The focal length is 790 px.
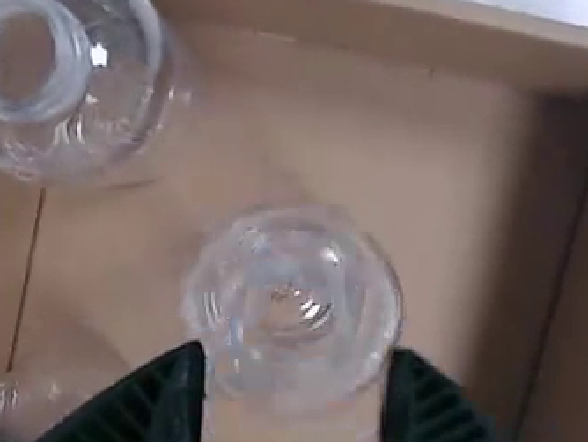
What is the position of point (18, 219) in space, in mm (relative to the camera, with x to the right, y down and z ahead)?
(-80, -1, 227)

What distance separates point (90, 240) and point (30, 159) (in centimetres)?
10.3

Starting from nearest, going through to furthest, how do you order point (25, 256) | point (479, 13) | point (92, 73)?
point (92, 73) < point (479, 13) < point (25, 256)

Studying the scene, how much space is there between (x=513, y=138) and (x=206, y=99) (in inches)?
3.55

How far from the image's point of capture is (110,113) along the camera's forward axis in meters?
0.136

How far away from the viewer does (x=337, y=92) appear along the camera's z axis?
0.238 meters

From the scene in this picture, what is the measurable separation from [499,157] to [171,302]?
10.6cm

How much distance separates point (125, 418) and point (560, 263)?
0.529 feet

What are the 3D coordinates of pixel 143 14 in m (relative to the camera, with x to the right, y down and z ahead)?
(-0.027, -0.036, 0.143)

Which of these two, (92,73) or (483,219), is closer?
(92,73)

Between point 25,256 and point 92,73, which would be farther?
point 25,256

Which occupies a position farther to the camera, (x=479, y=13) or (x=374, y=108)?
(x=374, y=108)

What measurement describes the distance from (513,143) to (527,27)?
0.059m

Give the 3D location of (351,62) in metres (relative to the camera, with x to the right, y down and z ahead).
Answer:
(0.017, -0.046, 0.237)

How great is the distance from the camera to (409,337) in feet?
0.776

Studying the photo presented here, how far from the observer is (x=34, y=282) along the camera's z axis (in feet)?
0.774

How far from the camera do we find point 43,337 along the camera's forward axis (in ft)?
0.772

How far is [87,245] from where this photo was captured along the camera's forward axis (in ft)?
0.773

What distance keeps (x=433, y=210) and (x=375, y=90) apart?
39 mm

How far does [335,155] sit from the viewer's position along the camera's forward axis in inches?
9.36

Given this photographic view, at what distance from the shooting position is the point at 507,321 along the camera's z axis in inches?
9.33

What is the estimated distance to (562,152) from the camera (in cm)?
23.7

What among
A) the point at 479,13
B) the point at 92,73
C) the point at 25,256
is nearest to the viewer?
the point at 92,73
